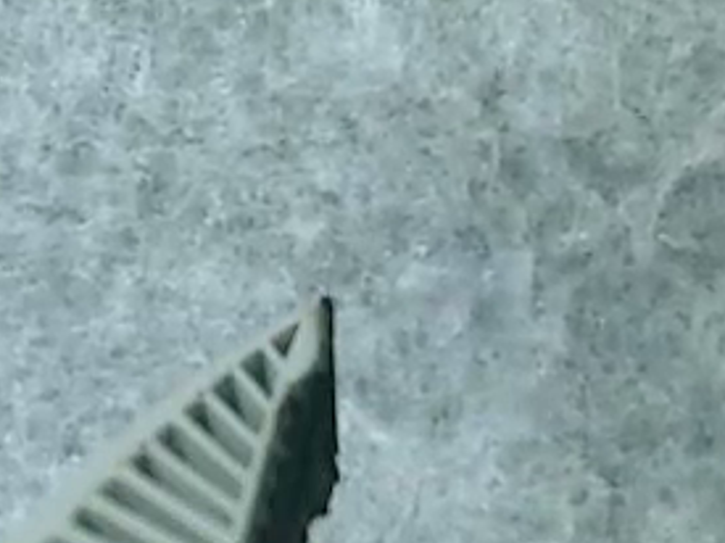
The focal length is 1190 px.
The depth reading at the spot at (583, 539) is 17 cm.
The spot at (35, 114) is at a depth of 17 cm.
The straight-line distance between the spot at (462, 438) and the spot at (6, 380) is 6 cm.
